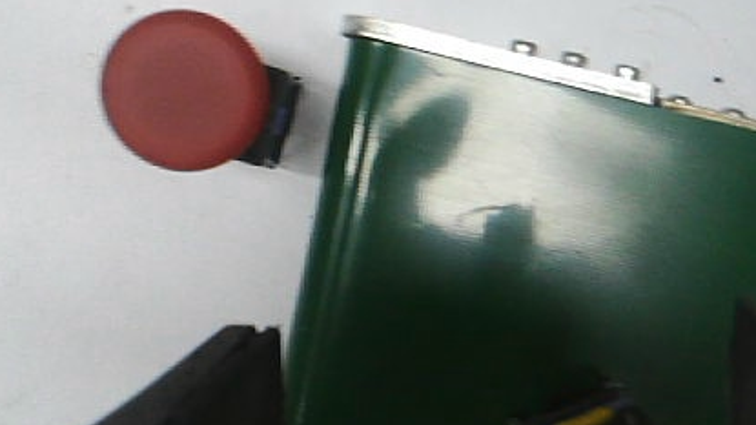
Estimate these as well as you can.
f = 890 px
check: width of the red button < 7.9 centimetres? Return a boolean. true
